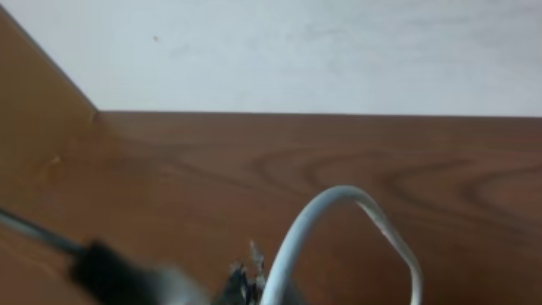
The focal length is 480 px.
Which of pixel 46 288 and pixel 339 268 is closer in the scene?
pixel 339 268

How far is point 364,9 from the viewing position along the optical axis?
52.3 centimetres

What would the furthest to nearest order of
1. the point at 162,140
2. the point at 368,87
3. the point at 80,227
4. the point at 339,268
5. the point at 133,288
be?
the point at 162,140
the point at 80,227
the point at 368,87
the point at 339,268
the point at 133,288

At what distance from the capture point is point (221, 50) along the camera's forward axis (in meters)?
0.689

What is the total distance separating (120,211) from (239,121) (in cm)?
24.3

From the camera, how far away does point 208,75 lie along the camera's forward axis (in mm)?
756

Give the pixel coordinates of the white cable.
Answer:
(290,245)

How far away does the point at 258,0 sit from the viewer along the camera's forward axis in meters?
0.581

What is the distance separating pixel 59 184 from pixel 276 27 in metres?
0.566

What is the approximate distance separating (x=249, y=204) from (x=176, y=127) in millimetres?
283

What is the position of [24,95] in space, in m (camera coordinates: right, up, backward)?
(-0.491, 0.114, -0.921)

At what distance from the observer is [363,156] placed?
24.14 inches

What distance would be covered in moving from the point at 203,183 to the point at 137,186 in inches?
5.55

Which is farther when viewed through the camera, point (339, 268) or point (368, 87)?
point (368, 87)

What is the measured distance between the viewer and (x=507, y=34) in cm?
47.2

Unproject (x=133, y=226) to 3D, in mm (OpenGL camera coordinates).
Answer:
(-212, -113, -728)

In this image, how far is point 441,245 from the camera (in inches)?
19.24

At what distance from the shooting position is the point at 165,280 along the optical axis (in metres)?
0.188
